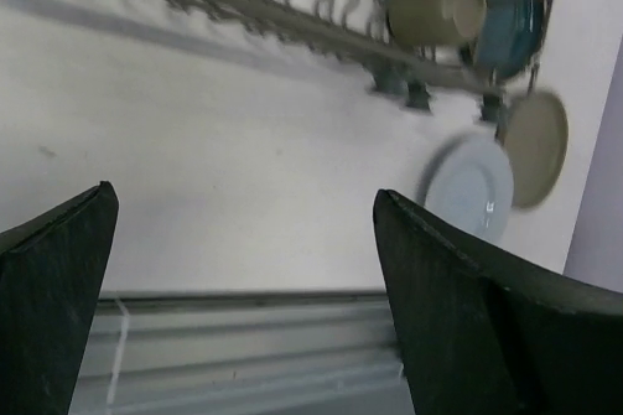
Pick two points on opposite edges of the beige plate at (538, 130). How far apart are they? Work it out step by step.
Actual size: about 14.0 cm
Edges: (535, 91), (535, 206)
Size in the image = 206 - 91 = 115 px
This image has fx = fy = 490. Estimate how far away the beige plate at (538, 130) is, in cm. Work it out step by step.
Depth = focal length * actual size / size in the image = 490 * 14.0 / 115 = 59.7 cm
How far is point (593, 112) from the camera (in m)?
0.651
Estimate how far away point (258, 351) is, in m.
0.388
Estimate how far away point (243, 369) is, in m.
0.383
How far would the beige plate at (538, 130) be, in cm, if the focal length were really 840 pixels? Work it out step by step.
Depth = focal length * actual size / size in the image = 840 * 14.0 / 115 = 102.3 cm
